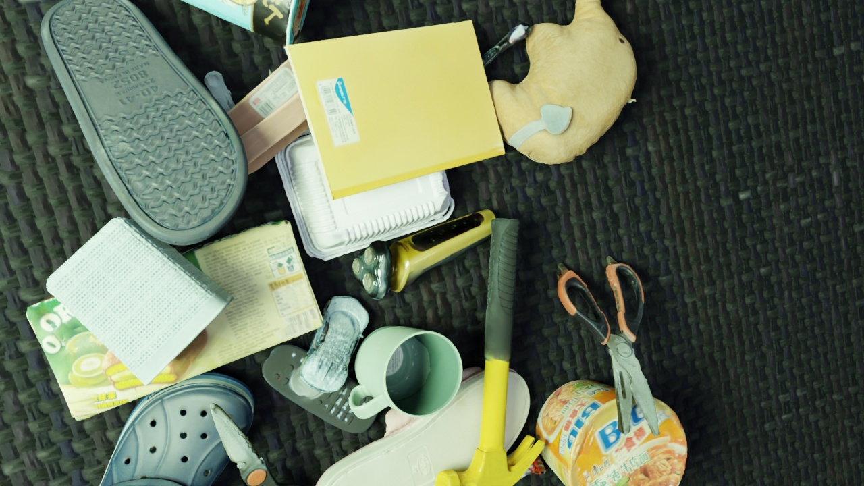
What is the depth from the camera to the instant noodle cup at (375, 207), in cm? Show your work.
Edges: (295, 220), (445, 171)
Physical size across the line of sight: about 16.3 cm
Size in the image = sqrt((445 - 295)^2 + (220 - 171)^2) = 158 px
Focal length: about 620 px
Distance = focal length * physical size / size in the image = 620 * 16.3 / 158 = 64.0 cm
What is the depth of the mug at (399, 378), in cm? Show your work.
Edges: (354, 370), (462, 370)
Physical size across the line of sight: about 11.1 cm
Size in the image = 462 - 354 = 108 px
Distance = focal length * physical size / size in the image = 620 * 11.1 / 108 = 63.7 cm
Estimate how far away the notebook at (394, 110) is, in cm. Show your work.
Edges: (306, 121), (486, 75)
Physical size across the line of sight: about 18.2 cm
Size in the image = sqrt((486 - 306)^2 + (121 - 75)^2) = 186 px
Distance = focal length * physical size / size in the image = 620 * 18.2 / 186 = 60.7 cm
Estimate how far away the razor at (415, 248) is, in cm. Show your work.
Edges: (362, 288), (490, 210)
Physical size across the line of sight: about 16.2 cm
Size in the image = sqrt((490 - 362)^2 + (288 - 210)^2) = 150 px
Distance = focal length * physical size / size in the image = 620 * 16.2 / 150 = 67.0 cm
